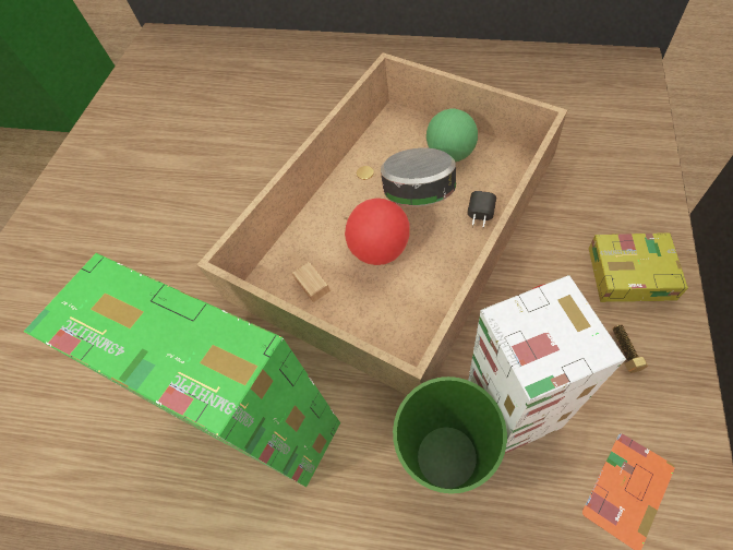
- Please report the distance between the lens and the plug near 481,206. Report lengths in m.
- 0.579 meters.
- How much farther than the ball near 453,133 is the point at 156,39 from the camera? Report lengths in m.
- By about 0.271 meters.
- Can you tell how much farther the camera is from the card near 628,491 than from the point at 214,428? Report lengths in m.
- Approximately 0.140 meters.
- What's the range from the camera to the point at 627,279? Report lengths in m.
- Looks like 0.498 meters.
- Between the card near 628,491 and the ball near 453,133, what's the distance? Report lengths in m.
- About 0.427 meters, straight-line.
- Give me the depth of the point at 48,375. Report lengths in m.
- About 0.561 meters from the camera.
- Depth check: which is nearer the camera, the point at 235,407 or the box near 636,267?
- It's the point at 235,407.
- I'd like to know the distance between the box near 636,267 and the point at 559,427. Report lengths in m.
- Looks like 0.196 meters.
